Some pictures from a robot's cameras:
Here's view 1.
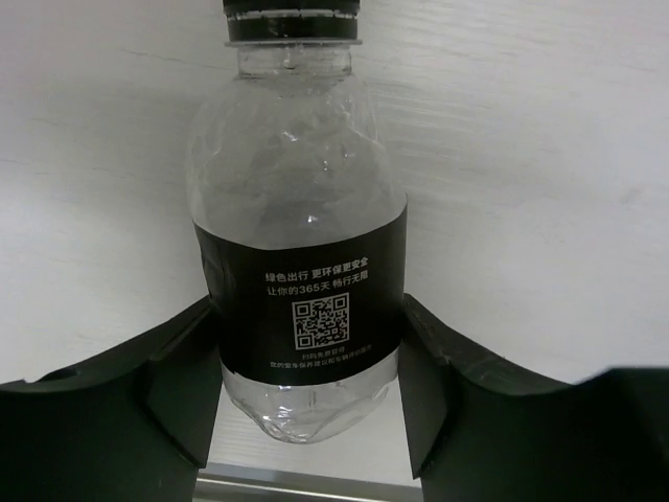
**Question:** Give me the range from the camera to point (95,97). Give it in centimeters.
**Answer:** It's roughly 13.5 cm from the lens.

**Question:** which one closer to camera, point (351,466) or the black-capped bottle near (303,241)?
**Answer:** It's the black-capped bottle near (303,241).

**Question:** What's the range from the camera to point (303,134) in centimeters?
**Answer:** Approximately 9.7 cm.

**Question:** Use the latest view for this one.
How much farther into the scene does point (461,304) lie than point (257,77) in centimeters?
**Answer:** by 7.7 cm

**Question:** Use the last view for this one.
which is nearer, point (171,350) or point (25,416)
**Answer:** Point (25,416) is closer.

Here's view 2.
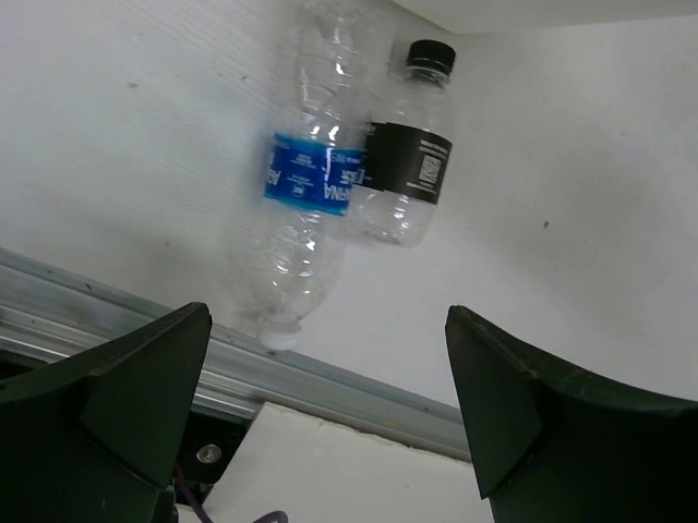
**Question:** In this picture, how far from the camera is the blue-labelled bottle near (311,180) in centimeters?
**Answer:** It's roughly 25.9 cm from the lens.

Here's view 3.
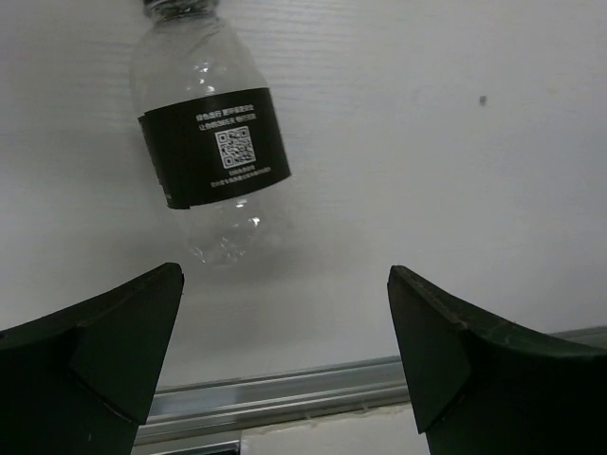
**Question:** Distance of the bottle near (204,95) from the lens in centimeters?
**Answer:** It's 14.8 cm away.

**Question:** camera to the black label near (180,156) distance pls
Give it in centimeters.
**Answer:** Somewhere near 15.5 cm.

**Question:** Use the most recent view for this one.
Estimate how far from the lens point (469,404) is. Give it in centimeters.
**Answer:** Its depth is about 7.9 cm.

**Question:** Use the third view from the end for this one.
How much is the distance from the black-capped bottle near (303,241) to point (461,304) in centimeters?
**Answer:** About 10.4 cm.

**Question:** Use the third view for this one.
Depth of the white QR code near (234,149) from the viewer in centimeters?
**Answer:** The white QR code near (234,149) sits about 15.4 cm away.

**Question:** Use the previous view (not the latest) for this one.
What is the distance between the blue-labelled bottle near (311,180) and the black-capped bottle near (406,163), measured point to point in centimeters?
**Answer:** They're about 6.2 cm apart.

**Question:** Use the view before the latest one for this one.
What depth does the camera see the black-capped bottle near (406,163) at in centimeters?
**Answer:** The camera is 27.1 cm from the black-capped bottle near (406,163).

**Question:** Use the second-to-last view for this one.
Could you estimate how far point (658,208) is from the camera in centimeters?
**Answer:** Point (658,208) sits about 42.1 cm away.

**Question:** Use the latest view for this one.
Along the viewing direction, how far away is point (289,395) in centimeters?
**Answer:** The camera is 29.7 cm from point (289,395).

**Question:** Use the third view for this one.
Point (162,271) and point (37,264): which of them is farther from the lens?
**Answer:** The farther one is point (37,264).

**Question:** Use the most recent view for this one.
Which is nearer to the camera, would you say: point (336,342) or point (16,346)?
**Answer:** The nearer one is point (16,346).

